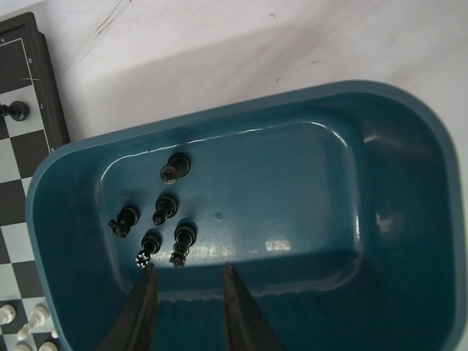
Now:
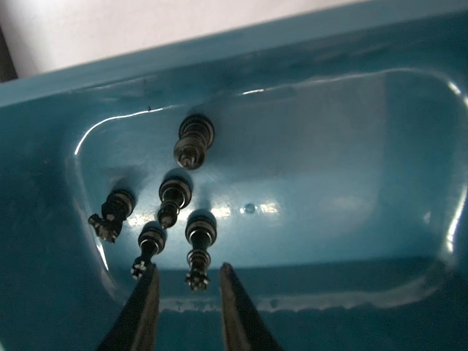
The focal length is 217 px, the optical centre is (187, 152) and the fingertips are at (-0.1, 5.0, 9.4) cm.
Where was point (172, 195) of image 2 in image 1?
[164, 206]
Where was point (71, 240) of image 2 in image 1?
[95, 242]
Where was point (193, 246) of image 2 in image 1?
[178, 241]
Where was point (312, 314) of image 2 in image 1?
[271, 299]
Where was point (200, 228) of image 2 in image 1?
[184, 230]
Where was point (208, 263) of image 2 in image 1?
[186, 249]
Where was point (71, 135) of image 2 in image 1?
[99, 168]
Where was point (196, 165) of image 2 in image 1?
[172, 181]
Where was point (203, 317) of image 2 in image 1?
[191, 305]
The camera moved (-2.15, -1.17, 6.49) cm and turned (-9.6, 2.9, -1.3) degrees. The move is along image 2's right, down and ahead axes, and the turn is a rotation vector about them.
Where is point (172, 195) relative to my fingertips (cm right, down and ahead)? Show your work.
In image 1: (164, 206)
Lens distortion: small, but non-square pixels can throw off triangulation
Depth ≈ 12.3 cm
Right of the camera = (x - centre x) * depth / focal length = (172 - 187) * 12.3 / 217 = -0.9 cm
Down from the camera = (y - centre y) * depth / focal length = (195 - 152) * 12.3 / 217 = 2.4 cm
Offset = (right, down, depth) - fingertips = (-0.9, 2.4, 12.3) - (-0.1, 5.0, 9.4) = (-0.8, -2.6, 2.9) cm
Between the fingers? no
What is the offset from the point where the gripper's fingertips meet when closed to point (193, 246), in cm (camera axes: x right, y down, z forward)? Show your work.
In image 1: (178, 241)
Lens distortion: small
With the camera's turn undone = (178, 241) rotated by (9.6, -2.9, 1.3) degrees = (166, 201)
Disparity in y = 201 - 246 = -45 px
Pixels from centre = 201 - 152 = 49 px
Depth = (focal length * move down - pixels from centre * move ahead) / disparity = (217 * (-1.17) - 49 * 6.49) / (-45) = (-253.89 - 318.01) / (-45) = -571.9 / (-45) = 12.7 cm
Right of the camera ≈ 0.4 cm
Down from the camera ≈ 5.1 cm
Offset = (right, down, depth) - fingertips = (0.4, 5.1, 12.7) - (-0.1, 5.0, 9.4) = (0.5, 0.1, 3.3) cm
Between the fingers? no
